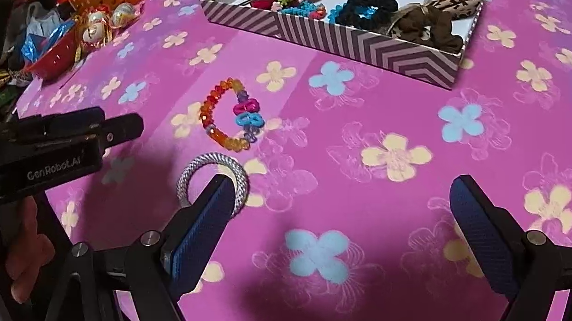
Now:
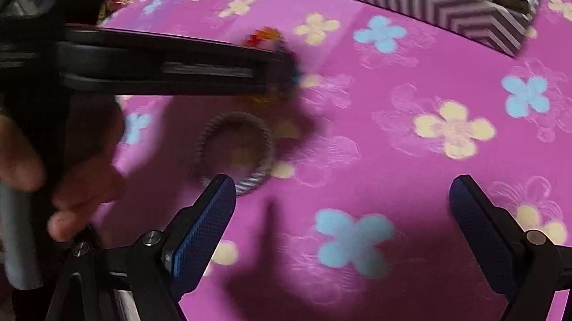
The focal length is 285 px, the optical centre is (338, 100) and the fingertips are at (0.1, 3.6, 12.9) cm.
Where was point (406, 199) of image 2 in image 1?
[359, 217]
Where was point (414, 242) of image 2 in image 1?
[367, 252]
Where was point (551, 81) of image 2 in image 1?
[486, 107]
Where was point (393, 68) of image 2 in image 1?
[342, 109]
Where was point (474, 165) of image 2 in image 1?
[413, 185]
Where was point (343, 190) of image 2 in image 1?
[305, 213]
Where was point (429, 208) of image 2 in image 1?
[379, 224]
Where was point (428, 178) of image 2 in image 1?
[375, 199]
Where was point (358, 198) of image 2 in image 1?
[318, 218]
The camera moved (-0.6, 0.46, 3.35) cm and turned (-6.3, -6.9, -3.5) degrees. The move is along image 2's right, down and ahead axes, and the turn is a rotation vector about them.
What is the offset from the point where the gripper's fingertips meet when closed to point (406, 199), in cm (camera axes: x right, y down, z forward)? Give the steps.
Match in image 1: (359, 217)
Lens distortion: too large to triangulate
Depth by eye ≈ 13.3 cm
Right of the camera ≈ 3.4 cm
Down from the camera ≈ 4.9 cm
Offset = (right, down, depth) − fingertips = (3.4, 4.9, 13.3) − (0.1, 3.6, 12.9) = (3.3, 1.3, 0.4) cm
Between the fingers? maybe
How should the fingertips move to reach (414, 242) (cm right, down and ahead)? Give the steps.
Match in image 1: (367, 252)
Lens distortion: large, but it has little effect on this depth
Without the rotation = (367, 252) rotated by (6.3, 6.9, 3.5) degrees = (392, 218)
Shift in y = 218 − 242 = -24 px
Pixels from centre = 218 − 100 = 118 px
Depth = (focal length × move down − pixels from centre × move ahead) / shift = (285 × 0.46 − 118 × 3.35) / (-24) = (131.1 − 395.3) / (-24) = -264.2 / (-24) = 11.0 cm
Right of the camera ≈ 3.3 cm
Down from the camera ≈ 6.2 cm
Offset = (right, down, depth) − fingertips = (3.3, 6.2, 11.0) − (0.1, 3.6, 12.9) = (3.2, 2.6, -1.9) cm
Between the fingers? no
